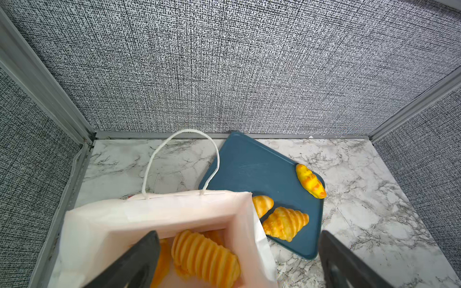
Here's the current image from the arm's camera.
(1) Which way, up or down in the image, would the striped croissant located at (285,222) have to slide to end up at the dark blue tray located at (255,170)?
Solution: up
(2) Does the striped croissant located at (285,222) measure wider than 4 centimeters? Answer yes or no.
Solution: yes
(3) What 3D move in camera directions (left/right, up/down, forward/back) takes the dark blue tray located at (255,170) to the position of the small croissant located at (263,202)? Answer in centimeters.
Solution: right by 1.0 centimeters / down by 6.9 centimeters / back by 9.1 centimeters
